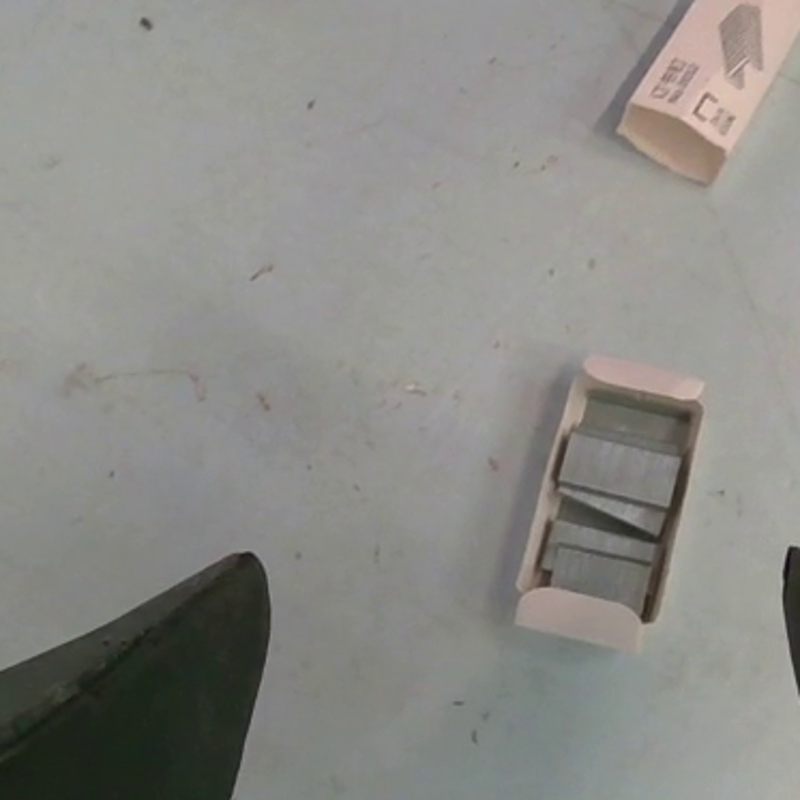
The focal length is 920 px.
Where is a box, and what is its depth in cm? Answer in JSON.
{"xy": [702, 86], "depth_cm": 23.0}
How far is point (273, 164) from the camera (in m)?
0.259
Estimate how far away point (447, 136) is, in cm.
25.7
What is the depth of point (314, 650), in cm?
22.1
